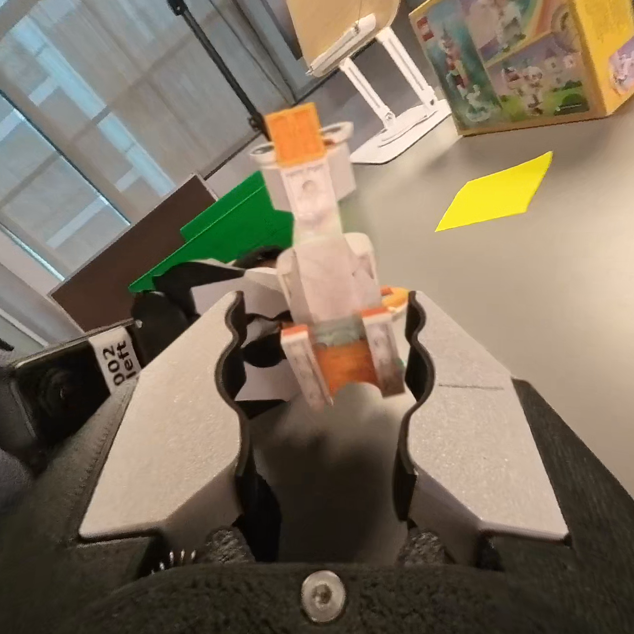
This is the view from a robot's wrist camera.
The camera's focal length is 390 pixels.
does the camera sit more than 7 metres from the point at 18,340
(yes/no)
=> No
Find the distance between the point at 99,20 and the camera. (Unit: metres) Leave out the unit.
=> 2.47
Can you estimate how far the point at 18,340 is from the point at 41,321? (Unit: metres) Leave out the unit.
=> 0.21
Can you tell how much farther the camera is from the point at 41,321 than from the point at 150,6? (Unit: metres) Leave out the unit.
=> 0.56
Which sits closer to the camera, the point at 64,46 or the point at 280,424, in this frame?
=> point at 280,424
